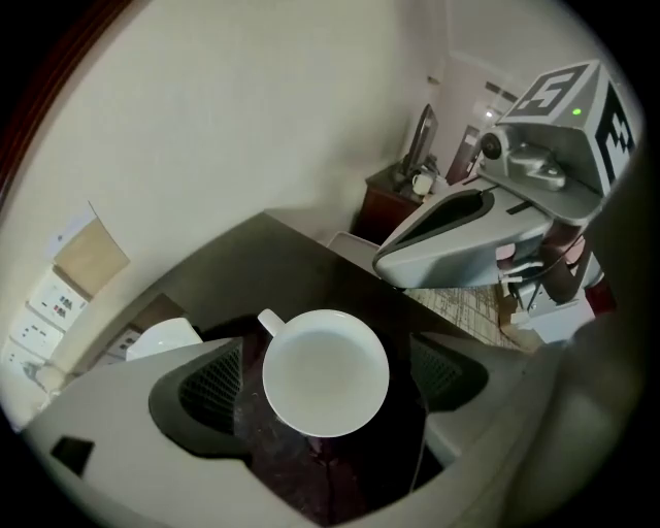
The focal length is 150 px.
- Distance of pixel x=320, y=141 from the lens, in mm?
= 393
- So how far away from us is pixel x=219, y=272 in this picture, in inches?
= 9.5
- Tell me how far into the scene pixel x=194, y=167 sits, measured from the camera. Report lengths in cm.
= 18.9
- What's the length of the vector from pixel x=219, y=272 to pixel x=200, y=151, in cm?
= 21.1
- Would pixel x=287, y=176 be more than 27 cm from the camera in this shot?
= Yes.
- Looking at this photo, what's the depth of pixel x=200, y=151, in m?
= 0.181
